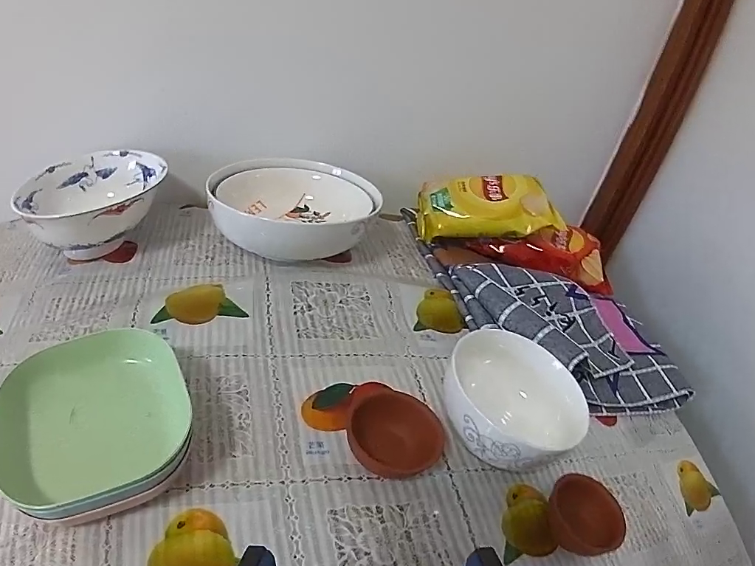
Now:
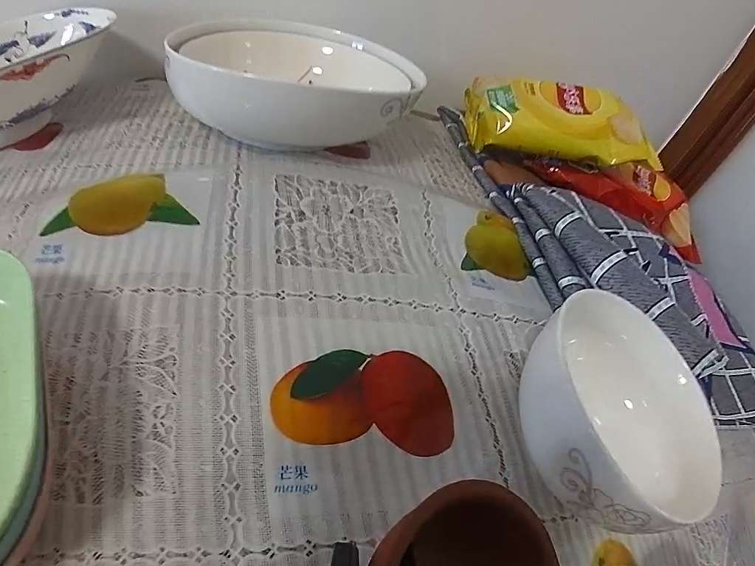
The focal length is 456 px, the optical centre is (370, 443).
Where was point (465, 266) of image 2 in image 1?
[416, 328]
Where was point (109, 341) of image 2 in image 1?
[208, 382]
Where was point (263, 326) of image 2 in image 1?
[294, 373]
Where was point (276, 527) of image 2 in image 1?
[308, 470]
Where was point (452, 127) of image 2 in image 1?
[411, 224]
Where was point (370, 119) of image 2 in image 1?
[345, 238]
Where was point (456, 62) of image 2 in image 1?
[409, 171]
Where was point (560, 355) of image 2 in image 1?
[454, 369]
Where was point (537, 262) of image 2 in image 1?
[468, 318]
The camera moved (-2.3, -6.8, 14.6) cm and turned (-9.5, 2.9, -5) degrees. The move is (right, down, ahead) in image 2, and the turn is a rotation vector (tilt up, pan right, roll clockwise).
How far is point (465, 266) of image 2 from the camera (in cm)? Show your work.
Same point in image 1: (416, 328)
Lens distortion: too large to triangulate
Depth by eye ≈ 26.8 cm
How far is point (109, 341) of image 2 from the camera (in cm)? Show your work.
Same point in image 1: (208, 382)
Lens distortion: too large to triangulate
Depth by eye ≈ 16.8 cm
